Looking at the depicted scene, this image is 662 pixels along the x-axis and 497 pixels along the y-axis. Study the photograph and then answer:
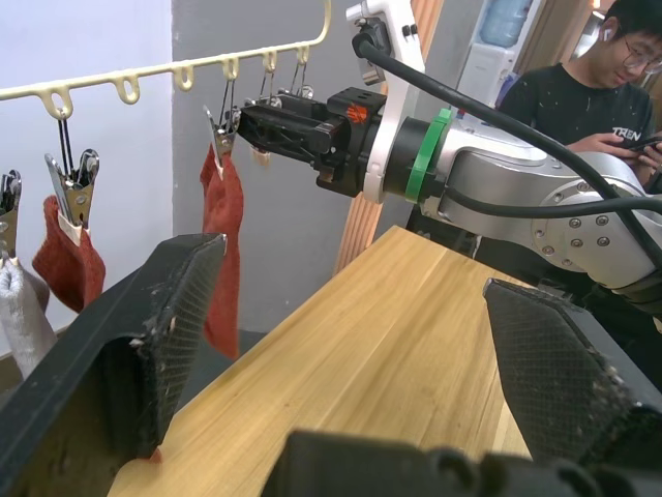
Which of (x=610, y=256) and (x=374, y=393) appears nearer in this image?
(x=610, y=256)

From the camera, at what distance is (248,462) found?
314 mm

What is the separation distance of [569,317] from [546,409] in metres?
0.018

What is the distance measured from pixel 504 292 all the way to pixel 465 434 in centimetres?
30.1

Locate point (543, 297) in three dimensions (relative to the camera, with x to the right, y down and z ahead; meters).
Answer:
(0.044, 0.010, 0.083)

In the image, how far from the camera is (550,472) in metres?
0.048

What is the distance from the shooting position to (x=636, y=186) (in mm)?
197

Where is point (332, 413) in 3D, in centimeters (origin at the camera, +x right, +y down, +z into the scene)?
(0.3, 14.7, 36.2)

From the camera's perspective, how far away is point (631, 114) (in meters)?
0.950

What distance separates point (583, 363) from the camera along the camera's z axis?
6.9 cm

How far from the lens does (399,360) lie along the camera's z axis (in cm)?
42.0

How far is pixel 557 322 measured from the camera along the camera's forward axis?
0.252ft

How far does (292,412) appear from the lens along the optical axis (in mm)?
360

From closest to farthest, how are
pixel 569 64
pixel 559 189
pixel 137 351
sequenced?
pixel 137 351 < pixel 559 189 < pixel 569 64

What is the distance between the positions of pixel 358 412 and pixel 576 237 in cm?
23.8

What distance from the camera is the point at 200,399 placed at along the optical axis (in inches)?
14.20

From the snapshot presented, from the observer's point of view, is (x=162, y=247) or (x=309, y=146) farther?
(x=309, y=146)

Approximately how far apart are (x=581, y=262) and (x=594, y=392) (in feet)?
0.596

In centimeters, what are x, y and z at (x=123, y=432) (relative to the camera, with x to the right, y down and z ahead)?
(-3.3, 3.0, 6.5)

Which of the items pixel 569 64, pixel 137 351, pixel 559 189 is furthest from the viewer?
pixel 569 64

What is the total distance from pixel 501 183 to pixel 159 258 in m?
0.188
